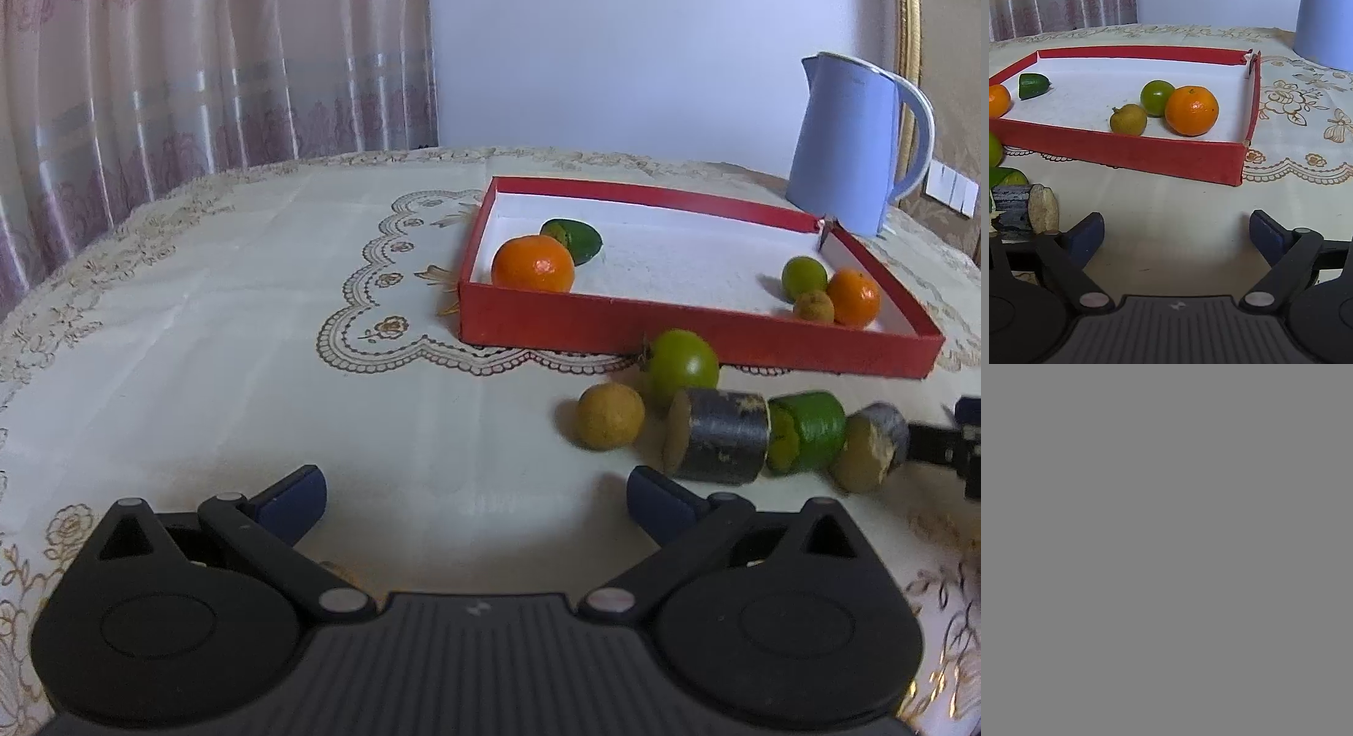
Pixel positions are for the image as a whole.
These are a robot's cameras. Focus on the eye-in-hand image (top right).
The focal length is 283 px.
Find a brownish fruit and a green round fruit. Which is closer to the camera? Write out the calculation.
Brownish fruit: pixel (1128, 119), depth ≈ 21.4 cm
Green round fruit: pixel (1156, 98), depth ≈ 24.1 cm
Depths: 21.4 < 24.1
Answer: brownish fruit
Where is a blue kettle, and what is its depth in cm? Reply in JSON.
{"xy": [1345, 1], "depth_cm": 33.4}
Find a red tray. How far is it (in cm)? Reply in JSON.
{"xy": [1142, 147], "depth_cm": 18.3}
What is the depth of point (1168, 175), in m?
0.196
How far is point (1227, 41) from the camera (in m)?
0.491
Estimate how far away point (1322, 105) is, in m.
0.277
